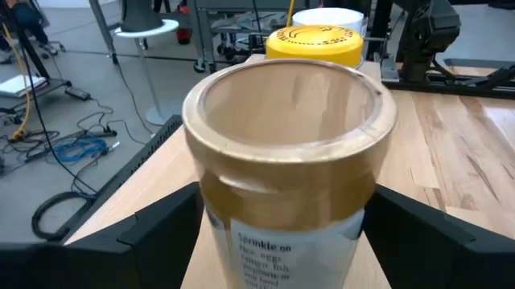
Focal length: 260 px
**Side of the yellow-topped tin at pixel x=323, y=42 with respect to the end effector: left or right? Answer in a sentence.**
The side of the gripper that the yellow-topped tin is on is the right.

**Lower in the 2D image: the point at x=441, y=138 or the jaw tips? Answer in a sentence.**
In the 2D image, the jaw tips appear lower than the point at x=441, y=138.

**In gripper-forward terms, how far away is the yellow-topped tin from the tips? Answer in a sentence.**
The yellow-topped tin lies ahead of the gripper tips, along the gripper axis, by 4.2 centimetres.

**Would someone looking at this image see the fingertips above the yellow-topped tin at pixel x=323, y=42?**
No.

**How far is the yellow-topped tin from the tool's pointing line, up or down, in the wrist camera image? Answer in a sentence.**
For the arm to point straight at the yellow-topped tin, its up/down shift in the gripper's own frame is 6.0 centimetres up.

